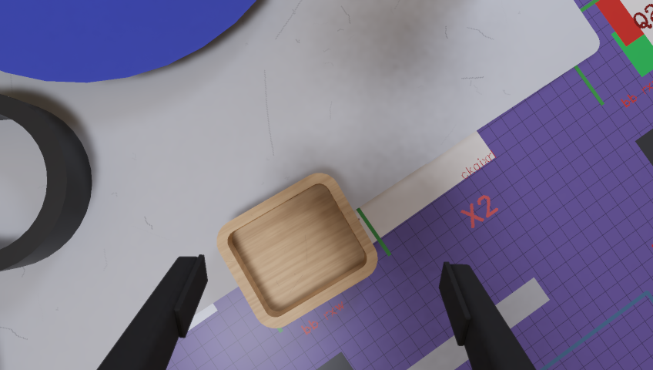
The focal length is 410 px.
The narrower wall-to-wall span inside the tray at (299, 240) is 2.0 inches.
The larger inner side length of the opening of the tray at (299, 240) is 2.4 inches.
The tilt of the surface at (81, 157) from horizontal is 90°.
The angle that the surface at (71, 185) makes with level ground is 90°.
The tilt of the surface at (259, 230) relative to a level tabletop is 0°.
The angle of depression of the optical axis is 87°.
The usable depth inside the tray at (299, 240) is 0.5 inches.
